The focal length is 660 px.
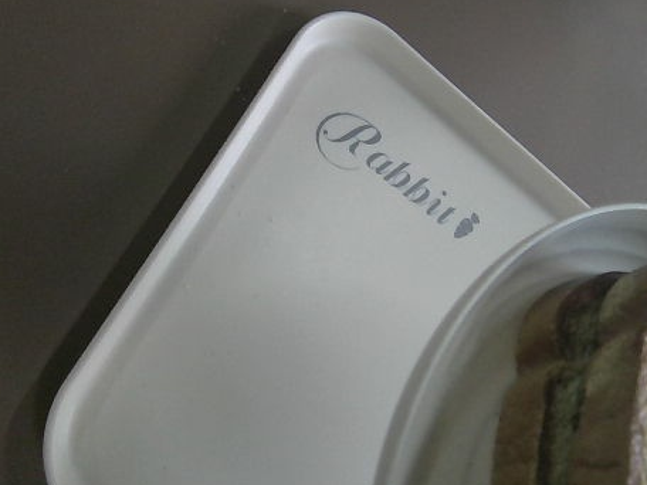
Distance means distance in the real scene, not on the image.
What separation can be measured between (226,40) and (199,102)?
3.0 cm

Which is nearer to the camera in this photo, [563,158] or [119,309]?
[119,309]

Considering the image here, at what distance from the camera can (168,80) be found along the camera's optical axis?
24.5cm

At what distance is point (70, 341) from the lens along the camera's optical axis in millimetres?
215

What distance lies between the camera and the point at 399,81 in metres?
0.29

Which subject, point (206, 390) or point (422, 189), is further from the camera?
point (422, 189)

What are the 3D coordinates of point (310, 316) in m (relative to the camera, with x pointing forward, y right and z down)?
(0.256, -0.005, 0.029)

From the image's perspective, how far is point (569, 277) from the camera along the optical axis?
0.21m

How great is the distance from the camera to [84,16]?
23.4 centimetres

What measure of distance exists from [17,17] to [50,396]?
128mm

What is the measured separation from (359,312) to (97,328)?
0.332 feet

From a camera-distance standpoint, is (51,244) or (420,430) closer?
(420,430)

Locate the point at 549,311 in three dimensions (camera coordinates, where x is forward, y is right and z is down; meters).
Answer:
(0.187, 0.064, 0.019)

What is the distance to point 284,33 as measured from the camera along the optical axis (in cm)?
27.2

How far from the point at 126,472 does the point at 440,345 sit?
11.1 centimetres

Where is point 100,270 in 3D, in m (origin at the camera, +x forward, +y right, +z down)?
(0.223, -0.076, 0.009)

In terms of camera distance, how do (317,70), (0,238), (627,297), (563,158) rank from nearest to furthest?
(627,297)
(0,238)
(317,70)
(563,158)

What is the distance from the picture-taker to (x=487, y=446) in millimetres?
180

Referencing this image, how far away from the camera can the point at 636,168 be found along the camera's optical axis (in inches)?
14.27

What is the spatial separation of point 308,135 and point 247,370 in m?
0.10

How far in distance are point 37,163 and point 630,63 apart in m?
0.32

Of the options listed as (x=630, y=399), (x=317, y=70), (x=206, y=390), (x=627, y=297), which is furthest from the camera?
(x=317, y=70)

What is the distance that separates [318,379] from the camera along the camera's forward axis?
0.25 metres
